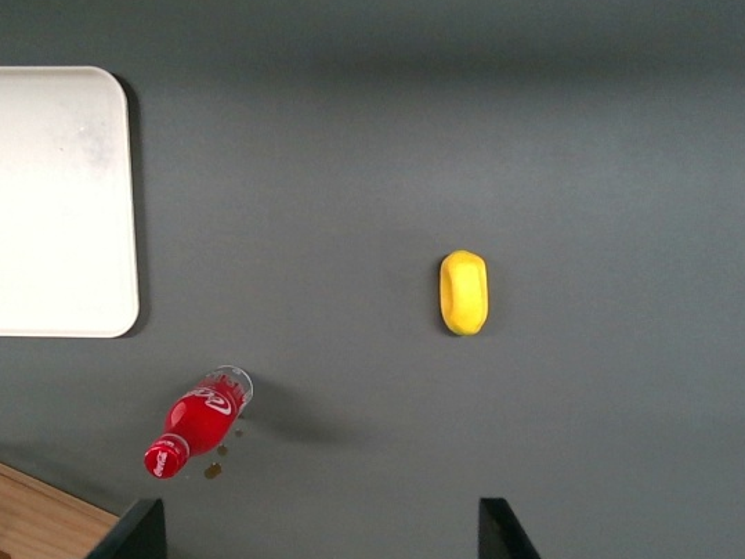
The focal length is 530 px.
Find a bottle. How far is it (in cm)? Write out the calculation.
Pixel: (206, 411)
Endpoints: (177, 402), (218, 443)
Span in pixels = √((218 − 177)² + (443 − 402)²) = 58 px
Real span ≈ 5.0 cm
Depth = focal length × real span / span in pixels = 530 × 5.0 / 58 = 45.7 cm
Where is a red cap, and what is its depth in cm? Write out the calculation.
Pixel: (166, 457)
Endpoints: (154, 443), (179, 468)
Span in pixels = √((179 − 154)² + (468 − 443)²) = 35 px
Real span ≈ 2.7 cm
Depth = focal length × real span / span in pixels = 530 × 2.7 / 35 = 40.9 cm
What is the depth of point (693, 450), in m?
0.57
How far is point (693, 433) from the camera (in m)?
0.57
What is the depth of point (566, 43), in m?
0.50
